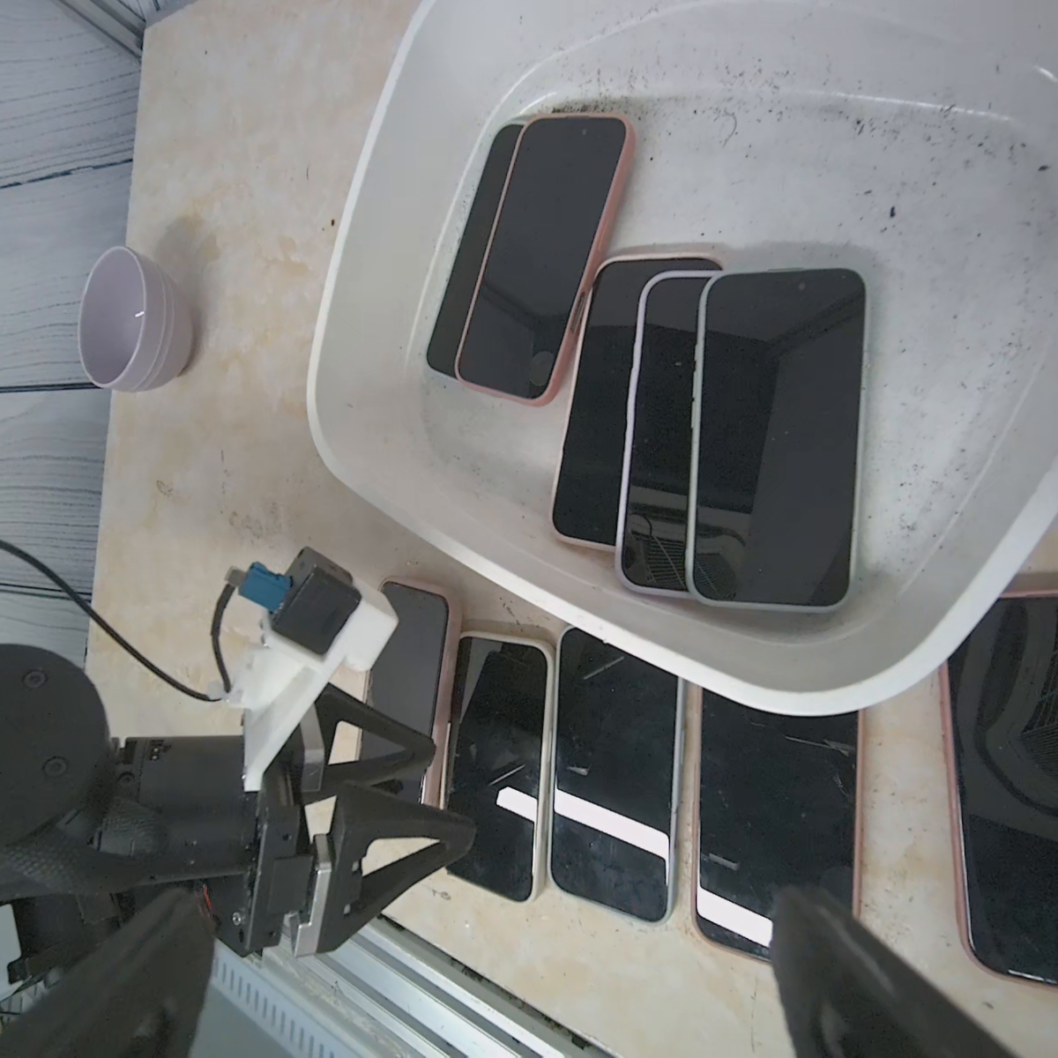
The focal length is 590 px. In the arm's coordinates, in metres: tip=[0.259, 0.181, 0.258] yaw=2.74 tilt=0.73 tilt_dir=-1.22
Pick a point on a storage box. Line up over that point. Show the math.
Storage box: at (801, 683)
Where the gripper would land: (748, 682)
Offset right in the picture: about 0.028 m
Offset up in the picture: about 0.010 m
Picture right, in the arm's axes = (cos(yaw), sin(yaw)) = (cos(2.74), sin(2.74)) = (-0.920, 0.391)
Picture up, in the arm's axes = (-sin(yaw), cos(yaw)) = (-0.391, -0.920)
Move = offset right * picture right + offset up * picture up = 0.028 * (-0.920, 0.391) + 0.010 * (-0.391, -0.920) = (-0.030, 0.002) m
New position = tip + move = (0.259, 0.181) + (-0.030, 0.002) = (0.229, 0.183) m
Length of the move = sqrt((-0.030)^2 + 0.002^2) = 0.030 m
Lined up already (within 0.02 m)? 0.030 >= 0.02, so no
